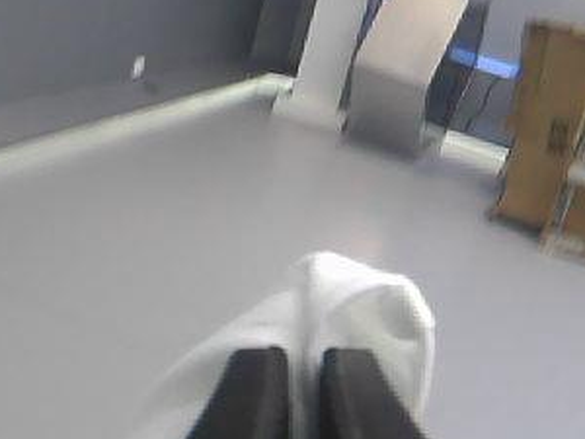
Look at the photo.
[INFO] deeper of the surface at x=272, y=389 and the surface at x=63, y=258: surface at x=63, y=258
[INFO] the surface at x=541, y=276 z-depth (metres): 4.29
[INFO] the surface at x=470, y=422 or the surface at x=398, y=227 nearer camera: surface at x=470, y=422
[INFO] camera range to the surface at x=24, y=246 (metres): 3.29
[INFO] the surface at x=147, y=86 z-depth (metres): 5.13
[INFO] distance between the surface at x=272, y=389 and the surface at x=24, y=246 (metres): 3.32
